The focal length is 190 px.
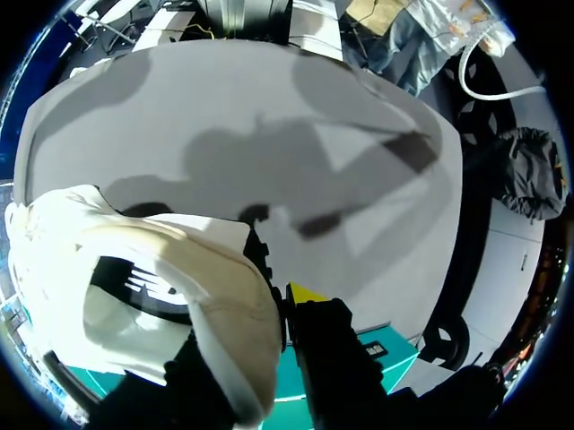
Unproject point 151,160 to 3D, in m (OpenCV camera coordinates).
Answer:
(-0.214, -0.088, 0.249)

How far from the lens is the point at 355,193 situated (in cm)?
32.6

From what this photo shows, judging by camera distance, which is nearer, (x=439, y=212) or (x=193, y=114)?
(x=193, y=114)

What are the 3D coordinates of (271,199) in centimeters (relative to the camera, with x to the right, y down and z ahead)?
(-1.6, -2.4, 29.8)

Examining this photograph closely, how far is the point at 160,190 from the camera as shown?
259mm

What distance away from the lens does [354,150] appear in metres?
0.316

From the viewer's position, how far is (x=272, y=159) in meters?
0.290

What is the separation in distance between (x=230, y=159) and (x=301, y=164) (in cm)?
11.3

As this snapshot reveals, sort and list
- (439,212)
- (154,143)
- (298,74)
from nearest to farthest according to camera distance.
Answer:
1. (154,143)
2. (298,74)
3. (439,212)

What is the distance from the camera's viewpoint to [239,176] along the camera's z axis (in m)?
0.283

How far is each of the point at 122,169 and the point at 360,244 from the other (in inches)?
18.25

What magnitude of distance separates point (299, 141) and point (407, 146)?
0.868 ft

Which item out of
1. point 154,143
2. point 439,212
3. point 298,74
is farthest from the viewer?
point 439,212

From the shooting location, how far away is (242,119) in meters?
0.272

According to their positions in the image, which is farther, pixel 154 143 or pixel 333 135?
pixel 333 135

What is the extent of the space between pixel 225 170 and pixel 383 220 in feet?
1.024

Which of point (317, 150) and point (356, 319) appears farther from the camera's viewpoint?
point (356, 319)

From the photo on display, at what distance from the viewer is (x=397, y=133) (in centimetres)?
33.2

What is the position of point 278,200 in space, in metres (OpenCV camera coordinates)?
(-0.005, -0.023, 0.300)

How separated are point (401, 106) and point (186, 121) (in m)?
0.456

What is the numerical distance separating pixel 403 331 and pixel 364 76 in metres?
0.725

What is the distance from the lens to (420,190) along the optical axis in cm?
36.4

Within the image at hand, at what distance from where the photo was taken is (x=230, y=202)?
28.6 centimetres
